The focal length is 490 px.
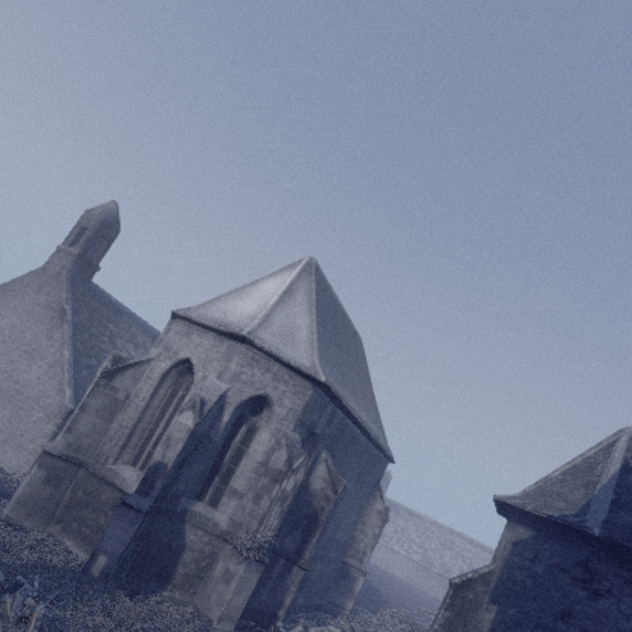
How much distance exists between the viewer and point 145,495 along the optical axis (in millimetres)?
12021

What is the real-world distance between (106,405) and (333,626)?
12020 mm

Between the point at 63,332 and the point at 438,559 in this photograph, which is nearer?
the point at 63,332

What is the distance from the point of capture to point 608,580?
12.2 meters

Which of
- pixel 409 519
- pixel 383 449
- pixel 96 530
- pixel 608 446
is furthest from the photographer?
pixel 409 519

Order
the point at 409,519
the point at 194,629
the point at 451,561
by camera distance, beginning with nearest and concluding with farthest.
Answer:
the point at 194,629, the point at 451,561, the point at 409,519

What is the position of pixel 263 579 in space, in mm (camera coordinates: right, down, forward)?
(-1731, 8689, 15067)

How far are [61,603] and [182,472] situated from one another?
13.7 ft

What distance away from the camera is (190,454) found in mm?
13432

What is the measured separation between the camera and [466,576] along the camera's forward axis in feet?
49.0

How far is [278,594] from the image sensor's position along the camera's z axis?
14.7m

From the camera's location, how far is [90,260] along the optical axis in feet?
84.7

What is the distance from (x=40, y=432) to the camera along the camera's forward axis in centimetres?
1957

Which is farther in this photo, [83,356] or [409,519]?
[409,519]

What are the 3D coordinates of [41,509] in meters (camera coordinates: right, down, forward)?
(-7.62, 5.46, 13.38)

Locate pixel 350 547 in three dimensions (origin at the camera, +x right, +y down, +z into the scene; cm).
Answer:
(159, 1082, 2134)

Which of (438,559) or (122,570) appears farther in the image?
(438,559)

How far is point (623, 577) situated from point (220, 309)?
1414 centimetres

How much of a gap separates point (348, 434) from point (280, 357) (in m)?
5.37

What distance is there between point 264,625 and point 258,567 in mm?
3269

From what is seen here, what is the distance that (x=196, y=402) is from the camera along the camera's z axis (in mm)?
12824

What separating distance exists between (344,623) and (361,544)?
11.8ft

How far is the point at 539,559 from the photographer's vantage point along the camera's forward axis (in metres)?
13.8
